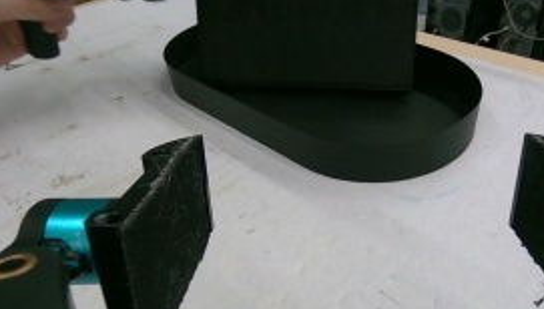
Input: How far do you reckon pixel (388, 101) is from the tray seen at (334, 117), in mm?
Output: approx. 49 mm
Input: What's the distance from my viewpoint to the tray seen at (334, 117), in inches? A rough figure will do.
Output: approx. 13 in
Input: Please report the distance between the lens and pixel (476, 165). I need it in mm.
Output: approx. 274 mm
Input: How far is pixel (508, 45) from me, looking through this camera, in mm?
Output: approx. 1544 mm
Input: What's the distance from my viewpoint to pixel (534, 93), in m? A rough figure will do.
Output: approx. 0.34 m
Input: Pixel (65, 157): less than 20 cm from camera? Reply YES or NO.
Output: NO
